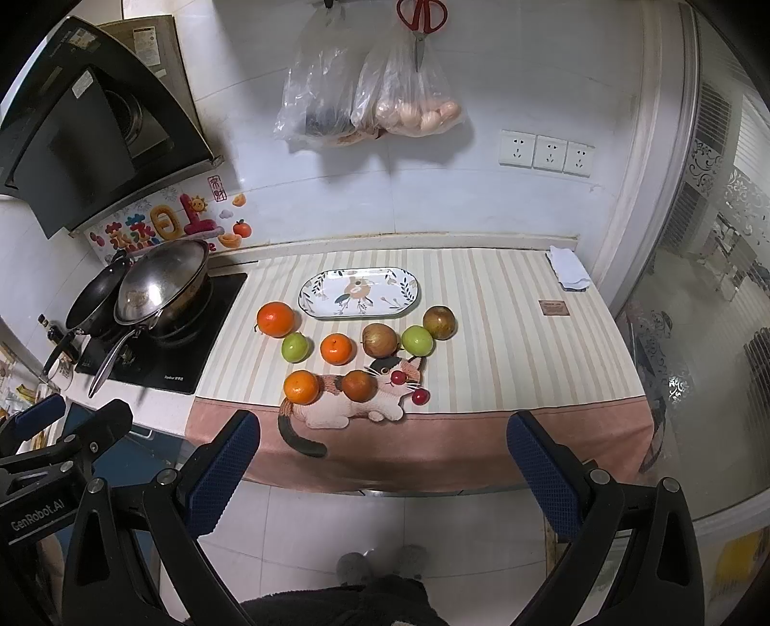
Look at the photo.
Prompt: Would the large orange at 301,385 slide through a gap that the leaf-patterned plate at 367,292 only barely fits through?
Response: yes

Prompt: Suppose the right arm holds the leaf-patterned plate at 367,292 and the left arm holds the large orange at 301,385, each across its width. Which arm has its fingers closer together, left arm or right arm?
Response: left arm

